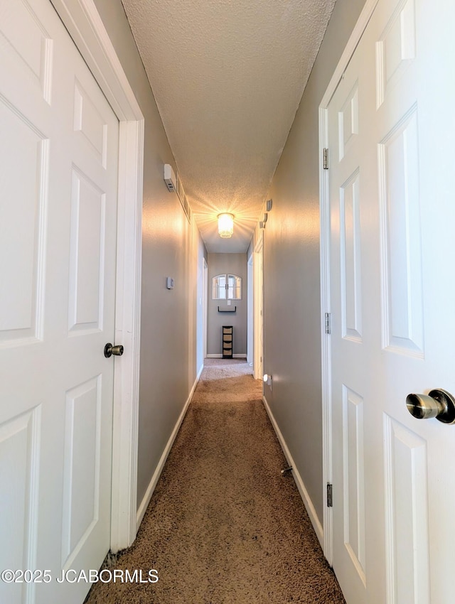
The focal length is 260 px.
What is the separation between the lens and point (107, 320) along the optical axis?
116 centimetres

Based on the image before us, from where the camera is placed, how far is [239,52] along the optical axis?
4.30 feet

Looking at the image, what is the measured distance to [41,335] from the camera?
75 cm

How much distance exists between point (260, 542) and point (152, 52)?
243cm

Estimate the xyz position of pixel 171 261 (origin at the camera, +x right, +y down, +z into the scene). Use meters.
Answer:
(-0.45, -0.33, 2.13)

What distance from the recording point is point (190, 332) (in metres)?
3.20

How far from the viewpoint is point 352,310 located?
961 mm

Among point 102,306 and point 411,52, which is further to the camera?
point 102,306

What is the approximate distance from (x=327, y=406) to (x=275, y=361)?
126 centimetres

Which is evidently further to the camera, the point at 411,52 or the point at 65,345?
the point at 65,345

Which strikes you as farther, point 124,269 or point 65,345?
point 124,269

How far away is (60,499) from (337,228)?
1371 millimetres

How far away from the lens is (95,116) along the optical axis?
1.04m

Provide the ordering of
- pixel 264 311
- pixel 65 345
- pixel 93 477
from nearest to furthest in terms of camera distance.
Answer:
pixel 65 345, pixel 93 477, pixel 264 311

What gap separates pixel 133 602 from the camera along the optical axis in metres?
0.98

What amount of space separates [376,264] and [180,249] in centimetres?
203

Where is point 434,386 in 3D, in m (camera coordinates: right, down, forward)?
(0.43, 0.18, 0.55)

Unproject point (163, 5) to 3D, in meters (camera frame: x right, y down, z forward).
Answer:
(-0.27, -1.24, 1.10)

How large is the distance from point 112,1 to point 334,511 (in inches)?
86.3

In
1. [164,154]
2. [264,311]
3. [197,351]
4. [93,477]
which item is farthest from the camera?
[197,351]

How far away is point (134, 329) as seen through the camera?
1.25m

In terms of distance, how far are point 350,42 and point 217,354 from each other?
18.8ft

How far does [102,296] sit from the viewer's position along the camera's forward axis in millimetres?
1116
